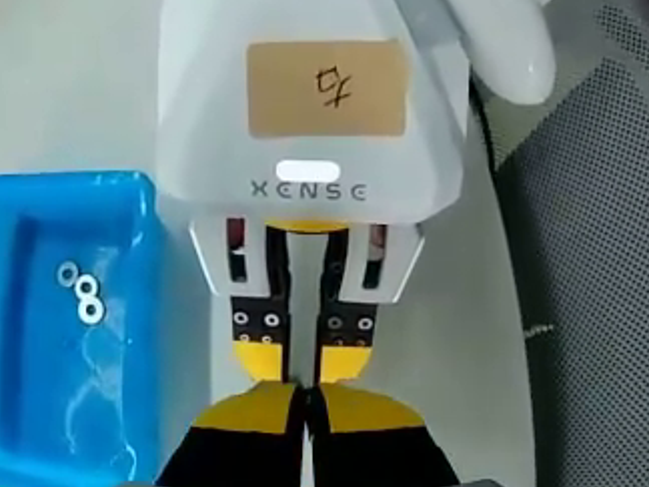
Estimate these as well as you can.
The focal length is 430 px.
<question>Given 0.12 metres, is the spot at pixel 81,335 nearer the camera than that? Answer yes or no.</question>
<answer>no</answer>
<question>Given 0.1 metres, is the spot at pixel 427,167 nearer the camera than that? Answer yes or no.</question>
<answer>yes</answer>
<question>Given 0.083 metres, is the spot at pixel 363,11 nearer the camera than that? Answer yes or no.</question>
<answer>yes</answer>
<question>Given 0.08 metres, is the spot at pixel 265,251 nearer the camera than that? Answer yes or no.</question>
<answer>no</answer>
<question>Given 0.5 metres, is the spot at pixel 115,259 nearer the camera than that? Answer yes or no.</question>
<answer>yes</answer>
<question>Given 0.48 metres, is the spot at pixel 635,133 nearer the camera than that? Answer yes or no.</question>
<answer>yes</answer>
